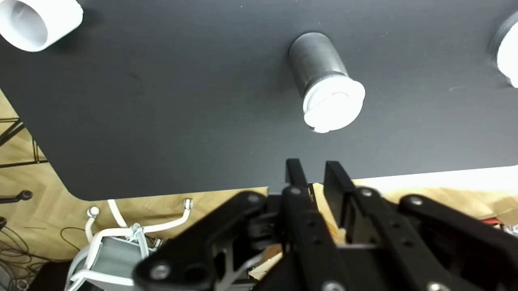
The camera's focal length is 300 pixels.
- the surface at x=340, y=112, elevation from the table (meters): 0.244
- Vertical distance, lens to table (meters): 0.632
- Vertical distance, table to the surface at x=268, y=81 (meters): 0.000
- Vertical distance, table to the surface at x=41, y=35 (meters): 0.079
